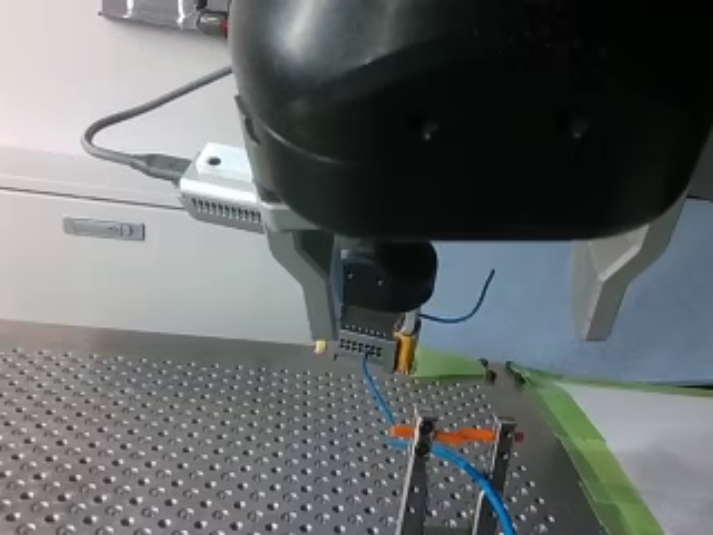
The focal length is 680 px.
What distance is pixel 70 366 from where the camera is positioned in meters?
0.57

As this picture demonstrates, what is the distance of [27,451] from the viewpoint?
1.473ft

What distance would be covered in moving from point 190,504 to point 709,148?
1.00 m

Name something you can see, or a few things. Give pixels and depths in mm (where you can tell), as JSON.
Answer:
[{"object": "clip", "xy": [437, 433]}, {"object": "connector", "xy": [375, 335], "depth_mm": 418}]

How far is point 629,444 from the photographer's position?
0.56m

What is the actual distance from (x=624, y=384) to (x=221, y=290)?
662 mm

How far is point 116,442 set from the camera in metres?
0.47

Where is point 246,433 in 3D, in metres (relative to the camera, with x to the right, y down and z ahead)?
(-0.080, 0.122, 0.500)

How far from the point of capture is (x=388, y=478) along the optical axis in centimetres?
46.3

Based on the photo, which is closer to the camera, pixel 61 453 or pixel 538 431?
pixel 61 453

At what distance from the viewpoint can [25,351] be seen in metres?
0.59

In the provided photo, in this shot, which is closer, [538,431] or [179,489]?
[179,489]

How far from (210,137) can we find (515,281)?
0.65 metres

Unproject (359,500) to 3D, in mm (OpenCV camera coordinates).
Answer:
(2, 150, 434)

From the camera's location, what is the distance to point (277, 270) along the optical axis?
3.688 feet

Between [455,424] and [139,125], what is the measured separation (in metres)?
0.93

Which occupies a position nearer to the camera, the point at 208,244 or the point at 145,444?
the point at 145,444

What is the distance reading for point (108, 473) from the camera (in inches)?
17.10
